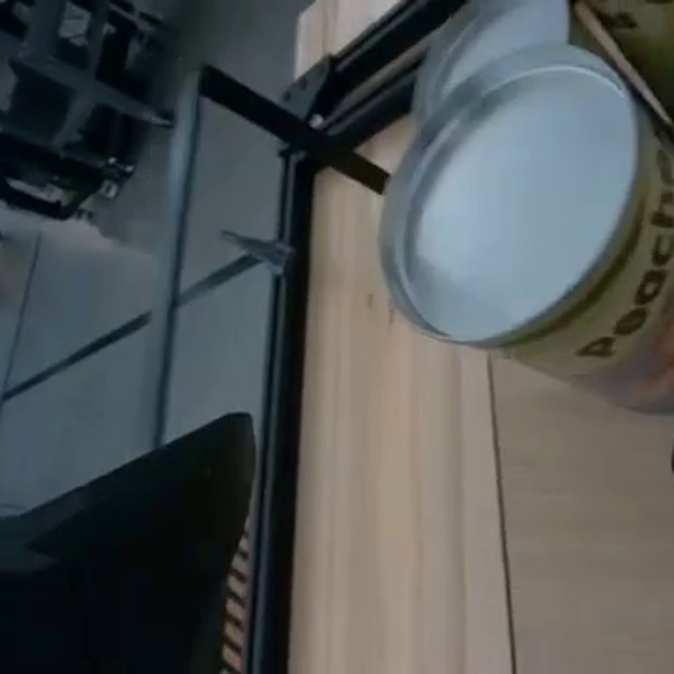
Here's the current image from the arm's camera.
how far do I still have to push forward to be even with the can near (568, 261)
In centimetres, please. I'd say 1.5 centimetres.
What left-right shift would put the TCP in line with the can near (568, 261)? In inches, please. About 0.6 inches to the right.
